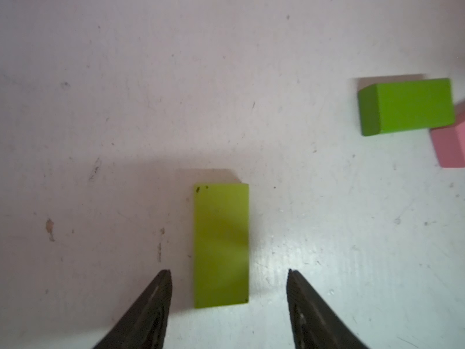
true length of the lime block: 6.0 centimetres
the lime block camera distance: 10.1 centimetres
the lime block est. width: 2.9 centimetres
